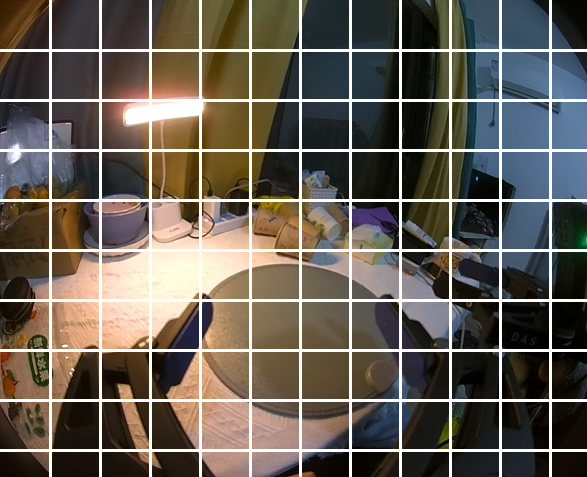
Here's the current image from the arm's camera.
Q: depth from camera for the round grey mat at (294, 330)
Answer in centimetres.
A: Around 30.6 centimeters.
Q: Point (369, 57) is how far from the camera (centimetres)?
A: About 86.3 centimeters from the camera.
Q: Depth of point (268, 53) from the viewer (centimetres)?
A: About 45.1 centimeters from the camera.
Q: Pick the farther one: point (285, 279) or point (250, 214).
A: Point (250, 214) is further.
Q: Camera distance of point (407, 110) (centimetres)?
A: The depth is 102.3 centimeters.
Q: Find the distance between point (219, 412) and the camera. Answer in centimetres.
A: The camera is 17.5 centimeters from point (219, 412).
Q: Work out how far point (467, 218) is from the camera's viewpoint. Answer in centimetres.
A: The camera is 134.6 centimeters from point (467, 218).
